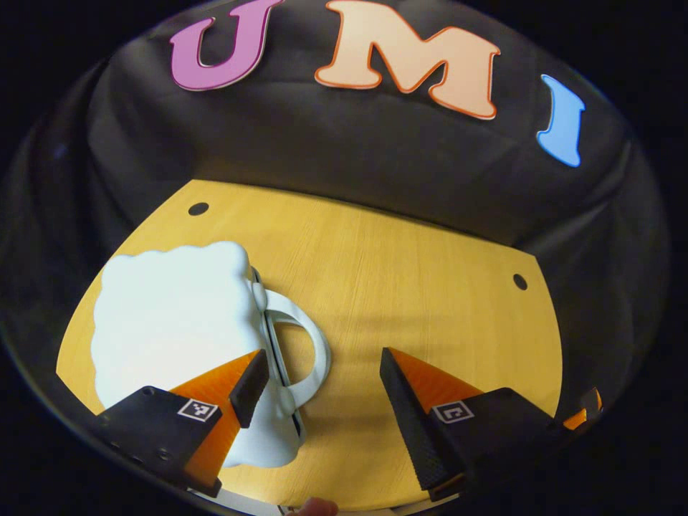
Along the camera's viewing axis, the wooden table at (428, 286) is 43 cm out.
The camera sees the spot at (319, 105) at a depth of 34 cm.
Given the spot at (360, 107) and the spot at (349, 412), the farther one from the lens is the spot at (360, 107).
